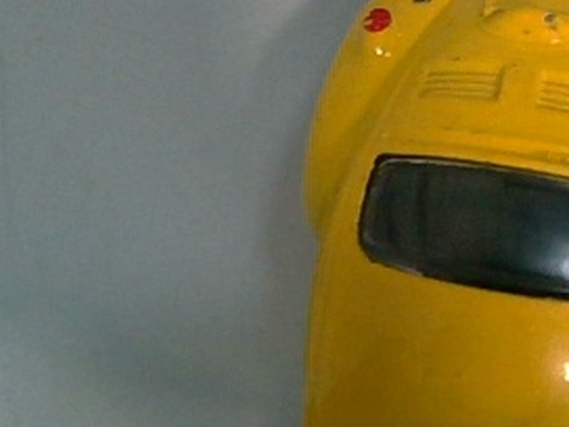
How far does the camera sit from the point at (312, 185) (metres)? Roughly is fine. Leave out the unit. 0.09
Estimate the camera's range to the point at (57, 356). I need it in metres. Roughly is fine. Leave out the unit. 0.15
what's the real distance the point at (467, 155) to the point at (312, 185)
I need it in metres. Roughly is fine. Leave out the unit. 0.02
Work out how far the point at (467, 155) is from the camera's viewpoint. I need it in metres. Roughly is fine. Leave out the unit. 0.08
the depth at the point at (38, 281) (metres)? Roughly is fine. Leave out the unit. 0.14
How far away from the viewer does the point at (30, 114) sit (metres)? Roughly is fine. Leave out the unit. 0.13
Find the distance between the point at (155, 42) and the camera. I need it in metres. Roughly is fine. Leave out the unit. 0.12
